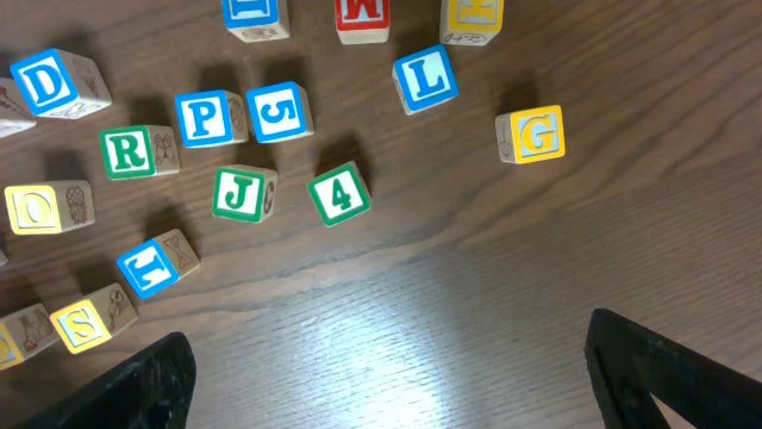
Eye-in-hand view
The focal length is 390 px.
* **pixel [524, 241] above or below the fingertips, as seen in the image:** above
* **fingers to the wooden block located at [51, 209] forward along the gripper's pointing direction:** 13.9 cm
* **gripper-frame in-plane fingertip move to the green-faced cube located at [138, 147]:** left: 14.1 cm / up: 1.3 cm
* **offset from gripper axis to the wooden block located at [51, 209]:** left: 19.9 cm / down: 2.3 cm
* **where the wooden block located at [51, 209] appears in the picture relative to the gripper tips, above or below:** above
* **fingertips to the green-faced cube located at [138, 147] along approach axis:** 14.8 cm
